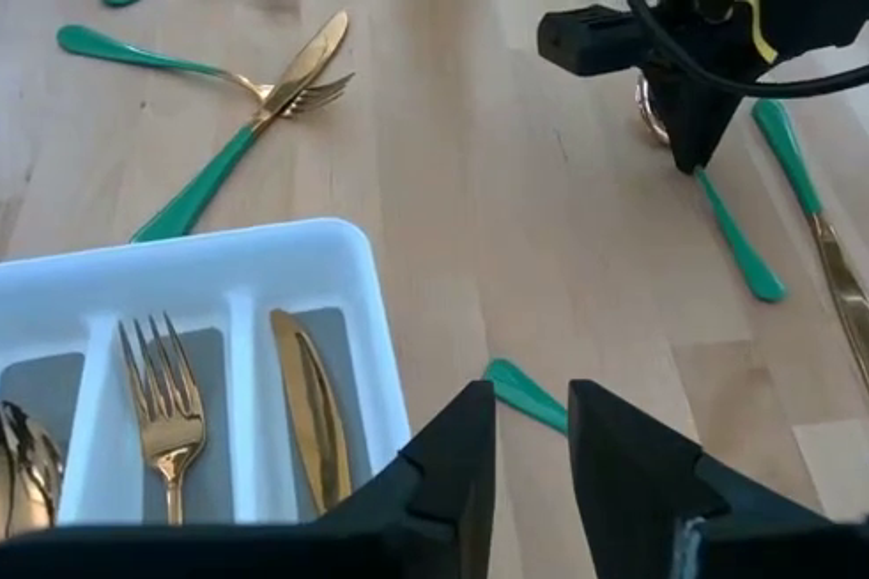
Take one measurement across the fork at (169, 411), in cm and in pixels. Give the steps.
Physical span ≈ 7.7 cm
Opposite edges: (151, 317), (183, 484)
Apparent span = √((183 - 151)² + (484 - 317)²) = 170 px
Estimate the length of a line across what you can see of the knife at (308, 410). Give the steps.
Physical span ≈ 2.0 cm
Opposite edges: (290, 414), (337, 405)
Apparent span = √((337 - 290)² + (414 - 405)²) = 48 px
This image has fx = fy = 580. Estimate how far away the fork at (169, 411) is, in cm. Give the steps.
Distance = focal length × physical span / apparent span = 580 × 7.7 / 170 = 26.3 cm
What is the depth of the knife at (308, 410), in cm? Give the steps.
Distance = focal length × physical span / apparent span = 580 × 2.0 / 48 = 24.2 cm
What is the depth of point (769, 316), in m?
0.31
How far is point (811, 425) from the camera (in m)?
0.28
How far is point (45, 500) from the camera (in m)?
0.21
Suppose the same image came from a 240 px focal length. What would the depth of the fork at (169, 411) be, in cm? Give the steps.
Distance = focal length × physical span / apparent span = 240 × 7.7 / 170 = 10.9 cm
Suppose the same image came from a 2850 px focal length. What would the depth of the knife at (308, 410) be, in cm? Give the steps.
Distance = focal length × physical span / apparent span = 2850 × 2.0 / 48 = 118.8 cm
